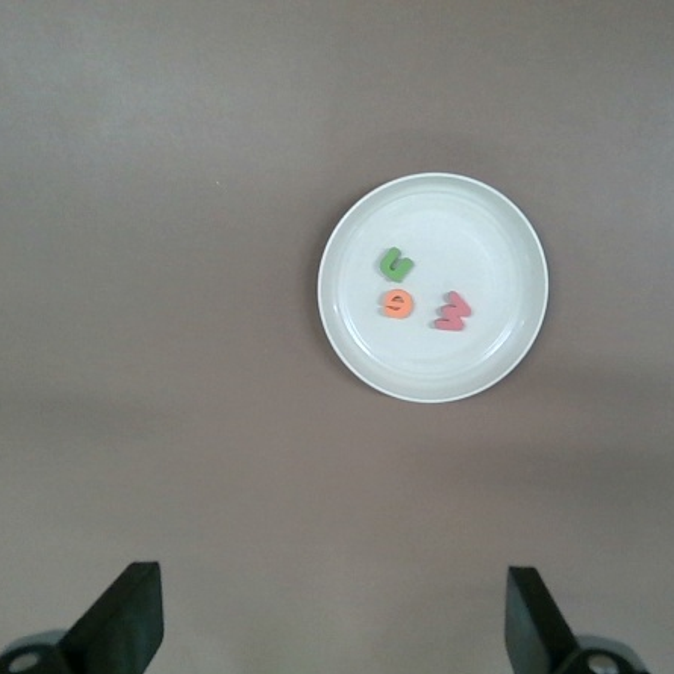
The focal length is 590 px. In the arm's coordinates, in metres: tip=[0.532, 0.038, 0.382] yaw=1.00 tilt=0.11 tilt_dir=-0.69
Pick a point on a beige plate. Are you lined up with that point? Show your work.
Beige plate: at (496, 244)
Going straight down, the gripper lands at: (367, 337)
Gap right in the image ~ 0.113 m
Gap up in the image ~ 0.082 m
Image right, in the arm's axes = (cos(yaw), sin(yaw)) = (cos(1.00), sin(1.00)) = (0.540, 0.841)
Image up, in the arm's axes = (-sin(yaw), cos(yaw)) = (-0.841, 0.540)
Move = gap right * image right + gap up * image up = 0.113 * (0.540, 0.841) + 0.082 * (-0.841, 0.540) = (-0.008, 0.139) m
Target = tip + move = (0.532, 0.038) + (-0.008, 0.139) = (0.524, 0.177) m
Length of the move = sqrt((-0.008)**2 + 0.139**2) = 0.139 m
Lined up (within 0.02 m)? 0.139 >= 0.02, so no
